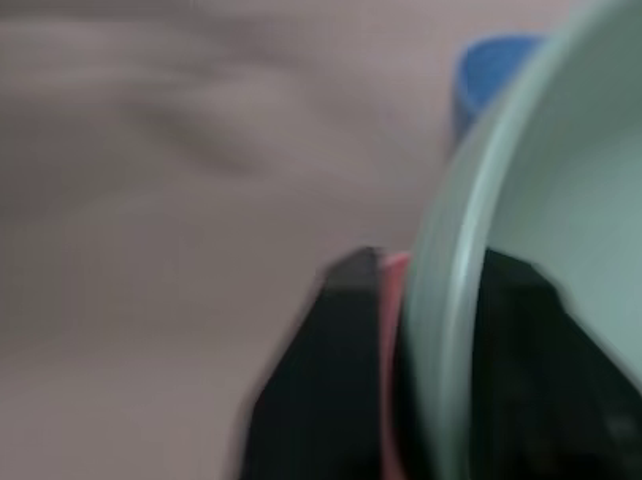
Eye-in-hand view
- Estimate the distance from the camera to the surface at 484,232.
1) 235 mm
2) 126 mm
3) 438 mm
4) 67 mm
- 4)
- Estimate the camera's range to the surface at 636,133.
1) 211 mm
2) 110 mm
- 2)
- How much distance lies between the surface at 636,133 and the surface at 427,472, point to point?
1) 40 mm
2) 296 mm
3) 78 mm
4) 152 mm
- 3)
